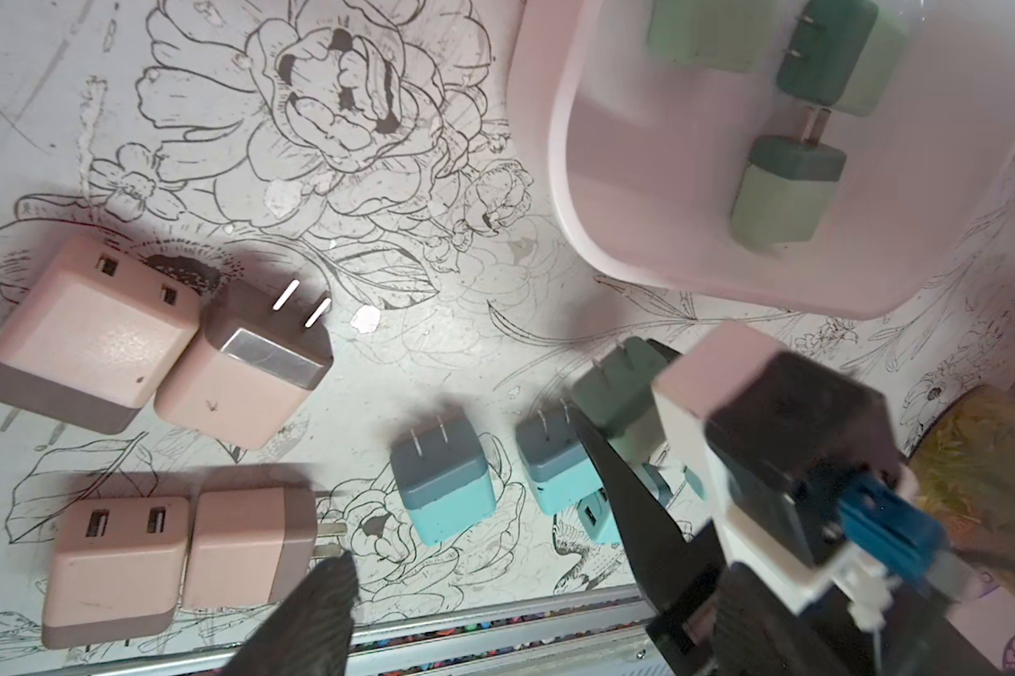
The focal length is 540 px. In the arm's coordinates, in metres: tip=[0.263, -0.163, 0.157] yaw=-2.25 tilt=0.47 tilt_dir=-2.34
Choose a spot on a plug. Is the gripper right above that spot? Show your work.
Plug: pixel (86, 348)
Where the gripper would land: (369, 252)
Gap right in the picture ≈ -0.086 m
Gap up in the picture ≈ 0.000 m
Picture right, in the arm's axes = (cos(yaw), sin(yaw)) = (cos(-2.25), sin(-2.25)) = (-0.628, -0.778)
Picture up, in the arm's axes = (-sin(yaw), cos(yaw)) = (0.778, -0.628)
Move = gap right · picture right + gap up · picture up = -0.086 · (-0.628, -0.778) + 0.000 · (0.778, -0.628) = (0.054, 0.067) m
New position = tip + move = (0.263, -0.163) + (0.054, 0.067) = (0.317, -0.096) m
Length of the move = √(0.054² + 0.067²) = 0.086 m
Lined up (within 0.02 m)? 0.086 ≥ 0.02, so no
